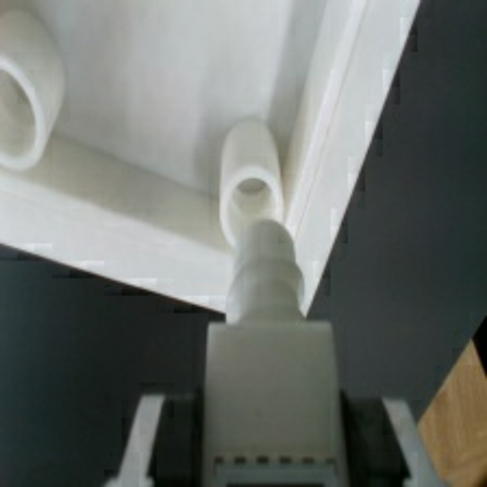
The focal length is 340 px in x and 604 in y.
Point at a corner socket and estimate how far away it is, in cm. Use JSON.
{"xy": [253, 175], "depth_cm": 16.7}
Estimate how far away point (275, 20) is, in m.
0.166
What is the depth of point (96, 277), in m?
0.225
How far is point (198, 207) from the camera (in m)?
0.196
